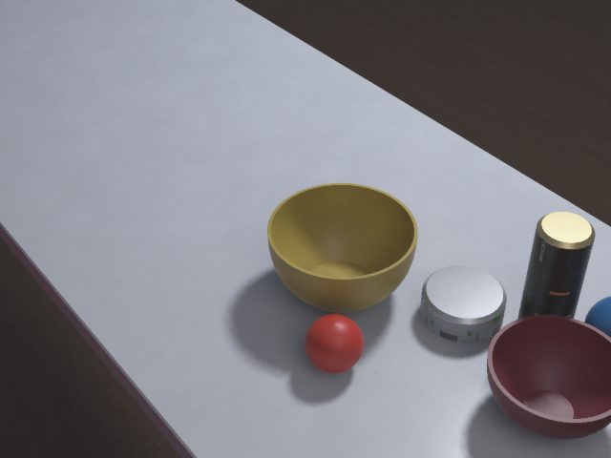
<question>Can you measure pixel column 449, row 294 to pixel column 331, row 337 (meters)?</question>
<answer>About 0.14 m</answer>
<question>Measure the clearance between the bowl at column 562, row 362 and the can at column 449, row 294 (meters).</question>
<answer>About 0.04 m</answer>
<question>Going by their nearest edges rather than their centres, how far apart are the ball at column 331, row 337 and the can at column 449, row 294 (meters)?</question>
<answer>About 0.08 m</answer>
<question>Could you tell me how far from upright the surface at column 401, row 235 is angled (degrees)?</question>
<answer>About 14 deg</answer>
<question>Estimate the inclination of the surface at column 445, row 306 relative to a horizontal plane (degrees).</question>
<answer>About 1 deg</answer>
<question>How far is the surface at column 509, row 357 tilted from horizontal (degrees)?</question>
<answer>About 60 deg</answer>
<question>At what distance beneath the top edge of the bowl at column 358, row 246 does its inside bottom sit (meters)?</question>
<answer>About 0.08 m</answer>
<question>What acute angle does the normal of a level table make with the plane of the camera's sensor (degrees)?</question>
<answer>About 40 deg</answer>
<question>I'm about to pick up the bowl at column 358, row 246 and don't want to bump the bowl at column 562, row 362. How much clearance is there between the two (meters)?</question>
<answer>About 0.11 m</answer>
